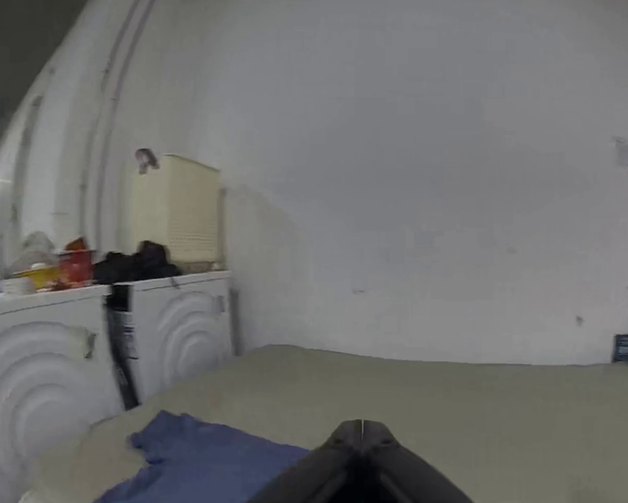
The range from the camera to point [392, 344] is 118.8 centimeters.
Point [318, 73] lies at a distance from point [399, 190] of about 76.4 centimeters.
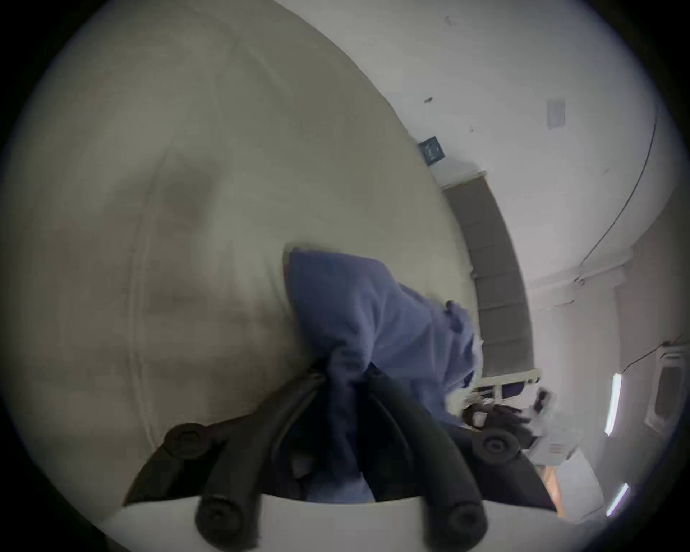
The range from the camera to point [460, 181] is 108.2 centimeters.
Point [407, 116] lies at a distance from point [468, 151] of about 45.6 centimeters.
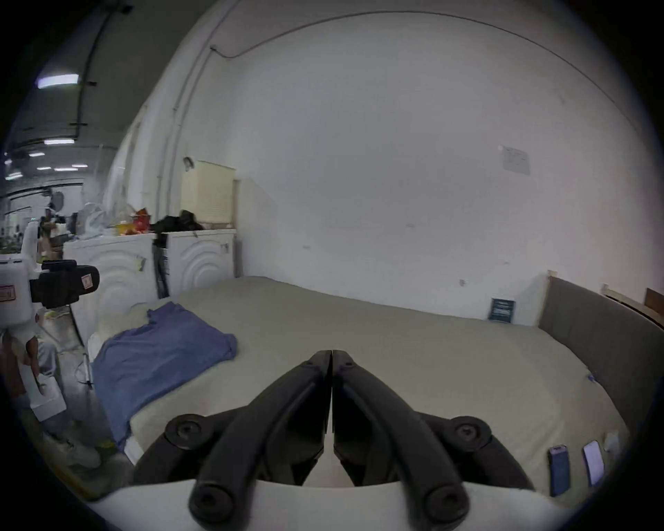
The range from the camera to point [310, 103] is 112.9 centimeters.
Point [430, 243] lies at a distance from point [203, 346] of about 114.5 centimeters.
